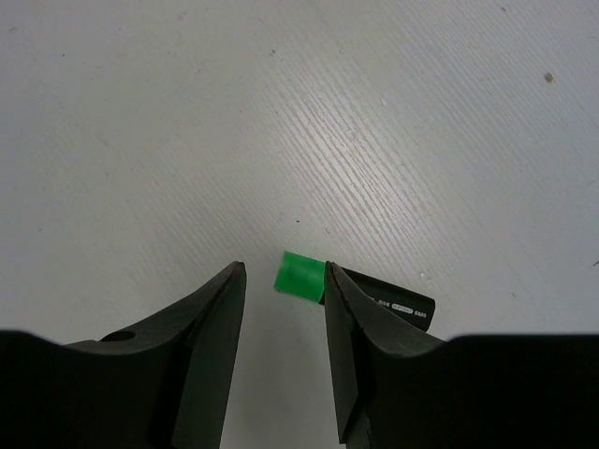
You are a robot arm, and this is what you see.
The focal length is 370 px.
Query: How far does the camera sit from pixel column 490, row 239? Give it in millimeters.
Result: 245 millimeters.
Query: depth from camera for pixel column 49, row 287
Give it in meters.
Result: 0.259 meters.
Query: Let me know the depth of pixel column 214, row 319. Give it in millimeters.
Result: 97 millimeters from the camera.
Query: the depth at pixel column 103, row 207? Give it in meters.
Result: 0.257 meters.
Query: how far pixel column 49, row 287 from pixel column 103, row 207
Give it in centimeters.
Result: Roughly 7.0 centimeters.
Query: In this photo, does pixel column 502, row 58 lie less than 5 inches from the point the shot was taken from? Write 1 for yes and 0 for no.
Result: 0
